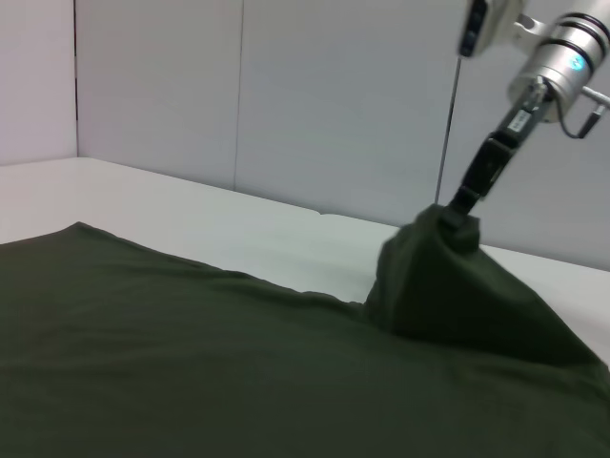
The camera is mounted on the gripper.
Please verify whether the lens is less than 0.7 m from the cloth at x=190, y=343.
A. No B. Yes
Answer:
B
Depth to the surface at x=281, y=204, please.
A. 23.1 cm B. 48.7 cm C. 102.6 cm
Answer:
C
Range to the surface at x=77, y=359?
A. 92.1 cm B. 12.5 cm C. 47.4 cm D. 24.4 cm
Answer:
C
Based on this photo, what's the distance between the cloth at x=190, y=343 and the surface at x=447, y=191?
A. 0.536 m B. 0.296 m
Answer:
A
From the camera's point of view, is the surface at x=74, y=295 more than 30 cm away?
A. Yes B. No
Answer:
A
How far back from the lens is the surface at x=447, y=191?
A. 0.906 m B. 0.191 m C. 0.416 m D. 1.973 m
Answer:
A
